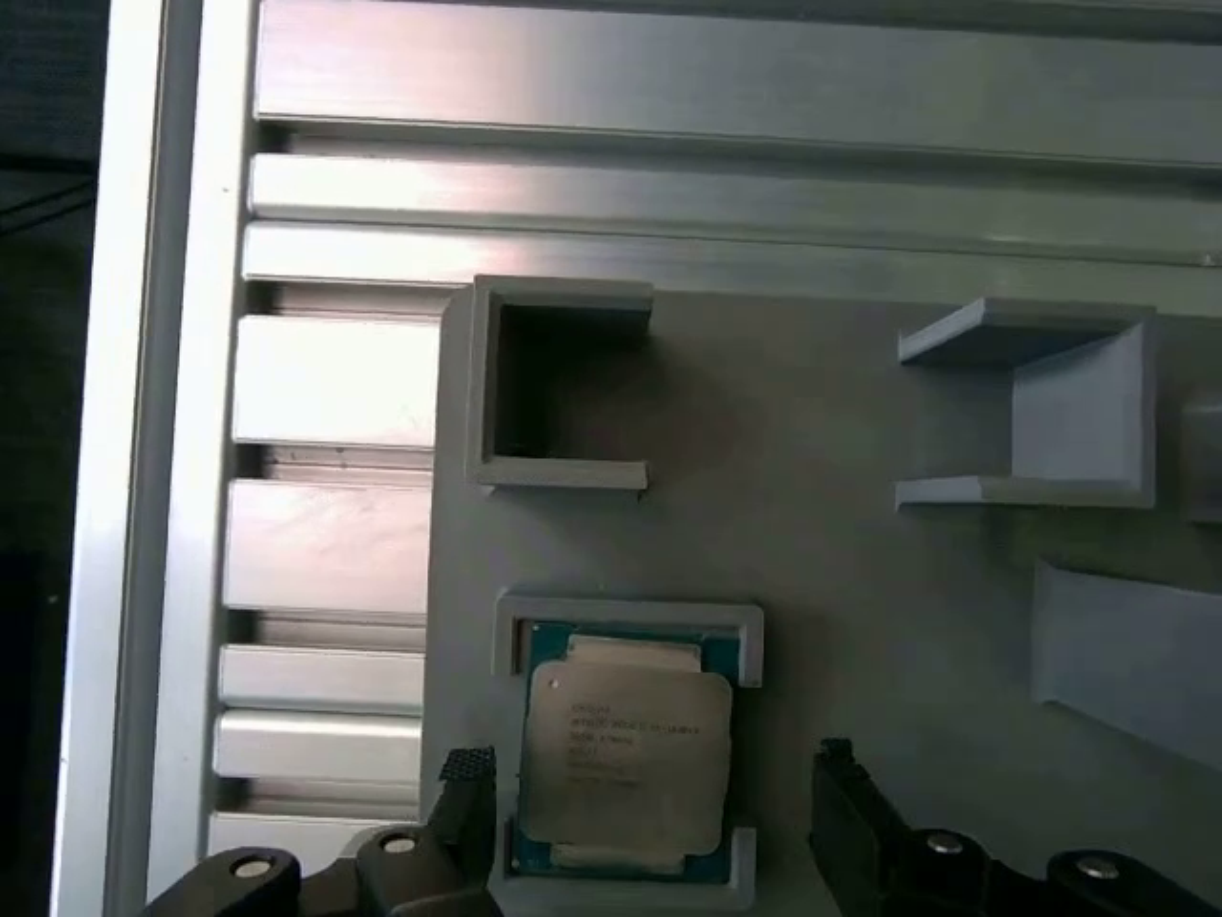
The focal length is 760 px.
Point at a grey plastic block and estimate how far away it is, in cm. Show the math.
Position in the image: (1121, 648)
Endpoints: (1118, 727), (1144, 582)
Size in the image = sqrt((1144 - 1118)^2 + (727 - 582)^2) = 147 px
Actual size: about 3.0 cm
Depth = focal length * actual size / size in the image = 760 * 3.0 / 147 = 15.5 cm
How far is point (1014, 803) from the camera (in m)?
0.175
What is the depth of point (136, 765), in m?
0.182
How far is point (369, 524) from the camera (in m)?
0.183
